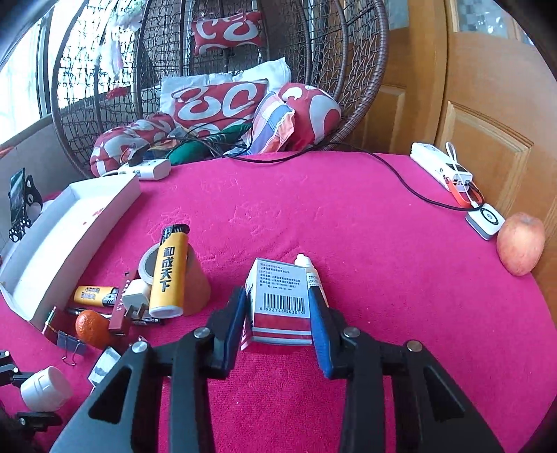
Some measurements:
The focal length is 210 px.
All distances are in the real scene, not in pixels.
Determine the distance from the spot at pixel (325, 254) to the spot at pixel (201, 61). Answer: Approx. 1057 millimeters
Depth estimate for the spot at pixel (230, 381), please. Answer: Approx. 126 millimeters
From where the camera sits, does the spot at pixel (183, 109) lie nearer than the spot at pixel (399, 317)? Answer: No
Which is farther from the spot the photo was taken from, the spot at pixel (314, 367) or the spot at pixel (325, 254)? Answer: The spot at pixel (325, 254)
